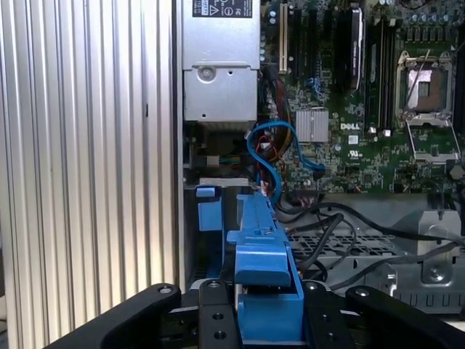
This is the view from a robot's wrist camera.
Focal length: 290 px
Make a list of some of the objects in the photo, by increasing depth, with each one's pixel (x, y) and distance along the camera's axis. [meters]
1. black cable: [338, 217], 0.241 m
2. silver power supply: [221, 41], 0.242 m
3. black cable: [415, 259], 0.297 m
4. black cable: [322, 275], 0.327 m
5. CPU socket: [423, 86], 0.392 m
6. black cable: [297, 211], 0.394 m
7. green computer motherboard: [402, 127], 0.396 m
8. corrugated metal panel: [88, 182], 0.409 m
9. black cable: [322, 223], 0.410 m

